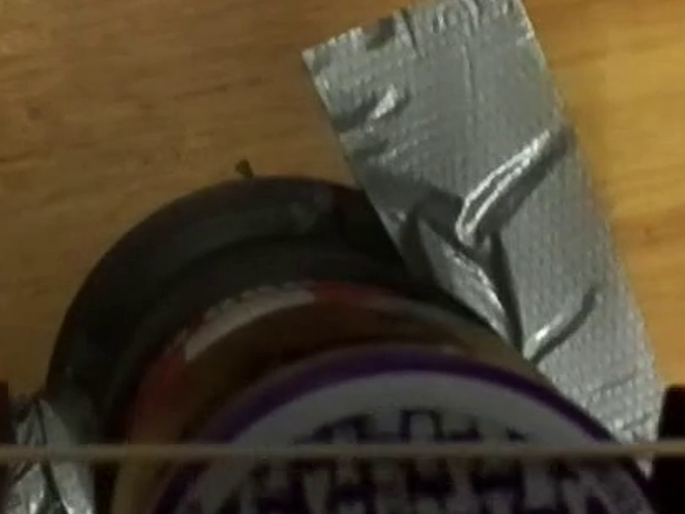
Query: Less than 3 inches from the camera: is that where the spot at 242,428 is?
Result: No.
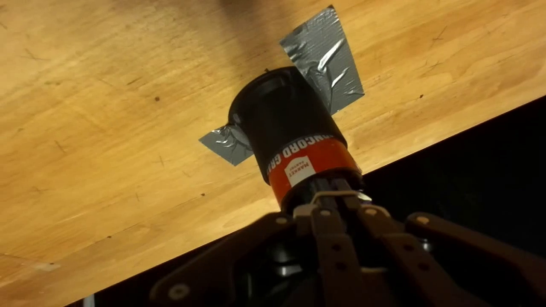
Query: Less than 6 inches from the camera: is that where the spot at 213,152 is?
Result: No.
